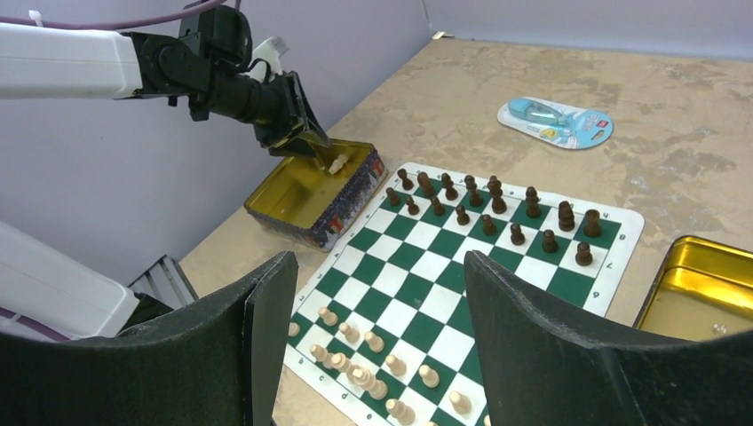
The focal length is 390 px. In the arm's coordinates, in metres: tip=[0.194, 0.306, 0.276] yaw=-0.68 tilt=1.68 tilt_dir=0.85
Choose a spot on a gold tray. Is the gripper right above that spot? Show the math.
Gold tray: pixel (696, 310)
Spot straight below the gripper: below the image
Offset right in the image ≈ 0.187 m
Offset up in the image ≈ 0.083 m
Image right, in the arm's axes = (cos(yaw), sin(yaw)) = (cos(-0.68), sin(-0.68)) = (0.778, -0.629)
Image up, in the arm's axes = (-sin(yaw), cos(yaw)) = (0.629, 0.778)
Move = offset right * image right + offset up * image up = 0.187 * (0.778, -0.629) + 0.083 * (0.629, 0.778) = (0.198, -0.053) m
Target = tip + move = (0.194, 0.306) + (0.198, -0.053) = (0.392, 0.253) m
Length of the move = sqrt(0.198^2 + (-0.053)^2) = 0.205 m
Lined up (within 0.02 m)? 0.205 >= 0.02, so no
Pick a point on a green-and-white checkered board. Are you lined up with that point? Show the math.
Green-and-white checkered board: pixel (388, 283)
Spot straight below the gripper: below the image
Offset right in the image ≈ -0.096 m
Offset up in the image ≈ 0.185 m
Image right, in the arm's axes = (cos(yaw), sin(yaw)) = (cos(-0.68), sin(-0.68)) = (0.778, -0.629)
Image up, in the arm's axes = (-sin(yaw), cos(yaw)) = (0.629, 0.778)
Move = offset right * image right + offset up * image up = -0.096 * (0.778, -0.629) + 0.185 * (0.629, 0.778) = (0.042, 0.204) m
Target = tip + move = (0.194, 0.306) + (0.042, 0.204) = (0.236, 0.510) m
Length of the move = sqrt(0.042^2 + 0.204^2) = 0.208 m
Lined up (within 0.02 m)? 0.208 >= 0.02, so no
